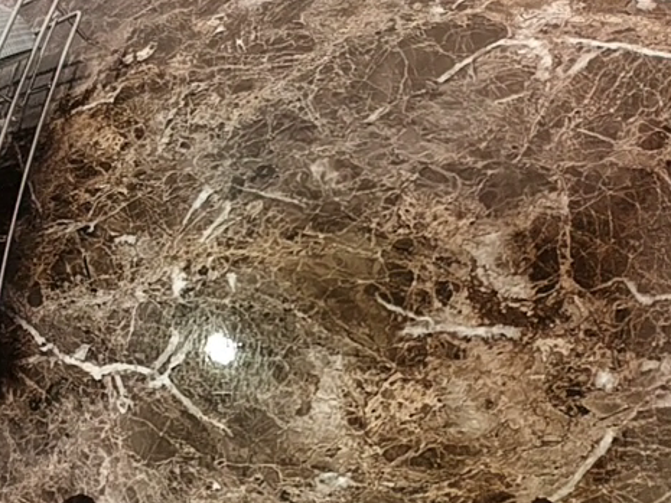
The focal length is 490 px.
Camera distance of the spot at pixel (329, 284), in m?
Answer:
~0.212 meters
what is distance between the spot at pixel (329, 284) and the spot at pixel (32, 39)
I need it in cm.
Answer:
~25.3 centimeters
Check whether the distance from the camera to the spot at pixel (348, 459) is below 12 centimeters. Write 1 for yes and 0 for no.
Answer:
0
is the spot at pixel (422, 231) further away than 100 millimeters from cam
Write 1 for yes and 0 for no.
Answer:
1
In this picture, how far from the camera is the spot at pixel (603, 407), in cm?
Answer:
~16.5 centimeters
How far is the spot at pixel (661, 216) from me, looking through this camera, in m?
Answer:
~0.175 meters
